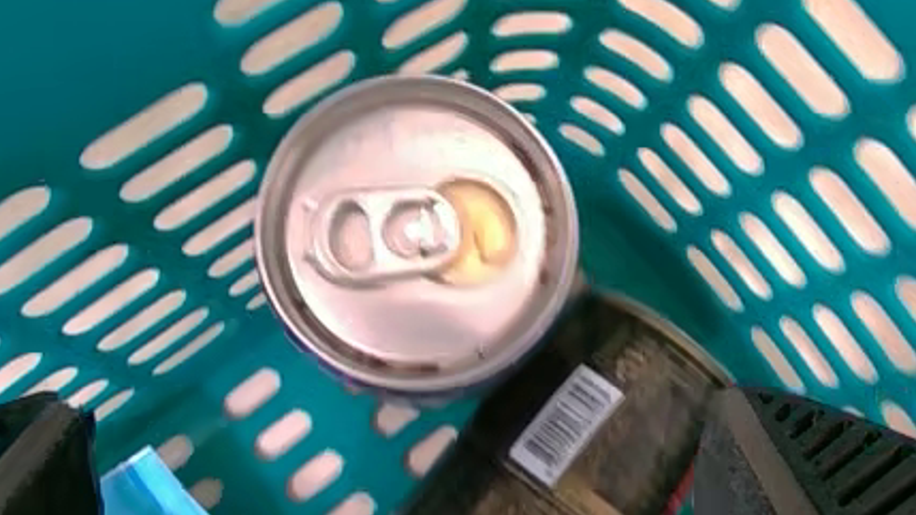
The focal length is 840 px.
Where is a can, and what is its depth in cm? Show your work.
Location: (415, 219)
Edge pixels: (417, 77), (417, 398)
Apparent size = 398 - 77 = 321 px
Physical size ~ 5.5 cm
Distance from the camera = focal length * physical size / apparent size = 840 * 5.5 / 321 = 14.4 cm
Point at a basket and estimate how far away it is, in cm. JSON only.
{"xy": [827, 73], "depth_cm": 17.9}
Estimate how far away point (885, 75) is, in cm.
16.9
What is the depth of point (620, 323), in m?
0.238
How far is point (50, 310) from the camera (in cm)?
18.5
